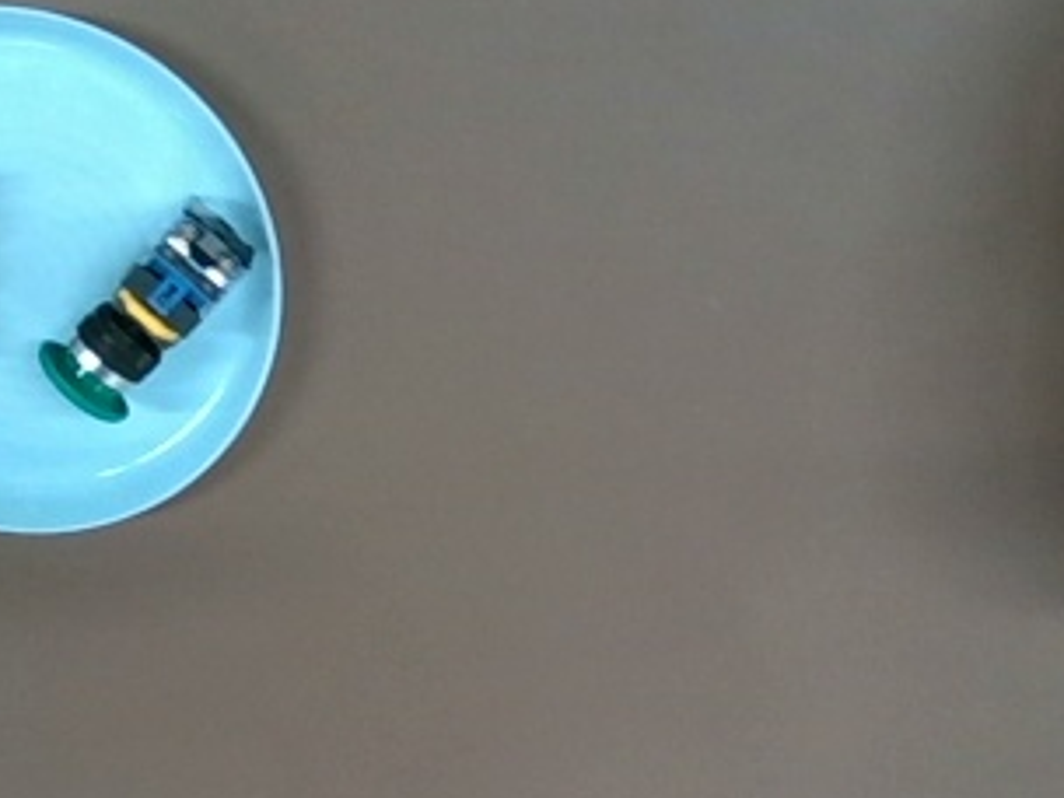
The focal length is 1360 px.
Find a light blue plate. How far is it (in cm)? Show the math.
Location: (68, 134)
Endpoints: (14, 8), (14, 530)
Apparent span = 530 - 8 = 522 px
Physical span ~ 18.3 cm
Depth = focal length * physical span / apparent span = 1360 * 18.3 / 522 = 47.7 cm
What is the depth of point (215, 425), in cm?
49.4
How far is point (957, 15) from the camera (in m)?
0.458
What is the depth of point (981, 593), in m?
0.535
